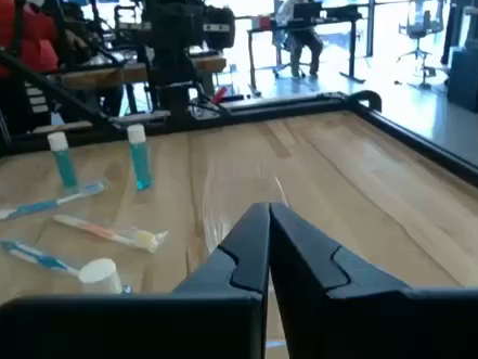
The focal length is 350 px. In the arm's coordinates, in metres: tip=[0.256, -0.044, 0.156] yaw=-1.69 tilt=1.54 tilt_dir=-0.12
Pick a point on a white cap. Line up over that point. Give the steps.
White cap: at (98, 276)
Where the gripper would land: below the image
Error right in the image ≈ -0.107 m
Error up in the image ≈ 0.078 m
Image right, in the arm's axes = (cos(yaw), sin(yaw)) = (cos(-1.69), sin(-1.69)) = (-0.119, -0.993)
Image up, in the arm's axes = (-sin(yaw), cos(yaw)) = (0.993, -0.119)
Move = error right · image right + error up · image up = -0.107 · (-0.119, -0.993) + 0.078 · (0.993, -0.119) = (0.090, 0.097) m
New position = tip + move = (0.256, -0.044) + (0.090, 0.097) = (0.346, 0.053) m
Distance to move = √(0.090² + 0.097²) = 0.132 m
Lined up before moving (within 0.02 m)? 0.132 ≥ 0.02, so no
